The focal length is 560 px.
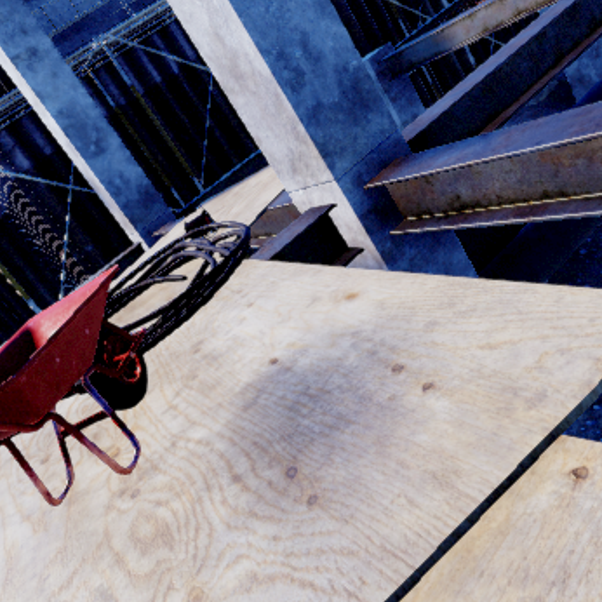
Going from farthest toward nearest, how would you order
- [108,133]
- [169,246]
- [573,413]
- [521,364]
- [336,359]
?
[108,133] → [169,246] → [336,359] → [521,364] → [573,413]

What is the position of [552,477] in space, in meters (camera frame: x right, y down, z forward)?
(0.45, 0.33, 1.09)

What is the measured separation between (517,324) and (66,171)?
38.3ft

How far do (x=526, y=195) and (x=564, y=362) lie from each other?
1960 mm

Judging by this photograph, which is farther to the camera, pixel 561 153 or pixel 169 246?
pixel 169 246

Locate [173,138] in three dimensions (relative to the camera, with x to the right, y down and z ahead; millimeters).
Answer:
(-2971, -3715, 12466)

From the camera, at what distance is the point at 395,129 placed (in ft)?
12.2

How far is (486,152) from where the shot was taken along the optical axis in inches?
113

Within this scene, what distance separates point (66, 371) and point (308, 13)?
2.63 metres

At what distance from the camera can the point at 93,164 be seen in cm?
743

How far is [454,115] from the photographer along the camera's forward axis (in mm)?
4347

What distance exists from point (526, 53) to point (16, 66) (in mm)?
5985

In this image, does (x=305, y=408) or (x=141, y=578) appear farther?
(x=305, y=408)

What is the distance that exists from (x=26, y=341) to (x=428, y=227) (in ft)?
7.74

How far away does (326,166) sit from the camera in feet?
11.4

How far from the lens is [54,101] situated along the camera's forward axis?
7131 millimetres

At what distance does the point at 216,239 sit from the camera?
398 centimetres

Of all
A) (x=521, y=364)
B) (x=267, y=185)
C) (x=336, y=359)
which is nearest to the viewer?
(x=521, y=364)

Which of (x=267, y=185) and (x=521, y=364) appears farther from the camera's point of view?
(x=267, y=185)

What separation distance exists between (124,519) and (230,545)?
509mm

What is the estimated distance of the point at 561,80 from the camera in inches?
556

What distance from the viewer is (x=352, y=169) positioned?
141 inches

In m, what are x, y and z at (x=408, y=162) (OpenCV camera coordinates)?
(0.63, -0.84, 3.51)
